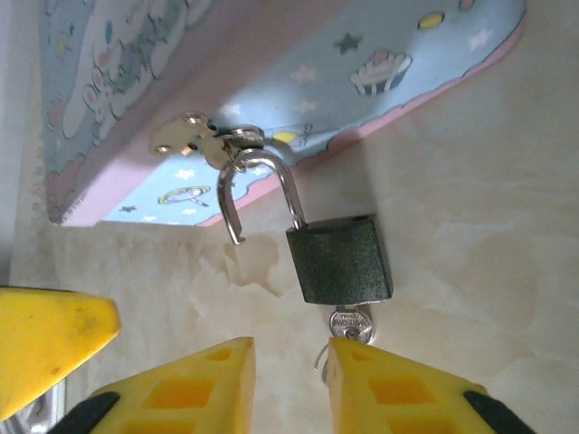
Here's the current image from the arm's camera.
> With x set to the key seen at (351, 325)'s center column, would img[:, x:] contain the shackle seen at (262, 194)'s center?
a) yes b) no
b) no
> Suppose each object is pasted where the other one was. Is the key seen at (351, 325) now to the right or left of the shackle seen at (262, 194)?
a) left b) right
a) left
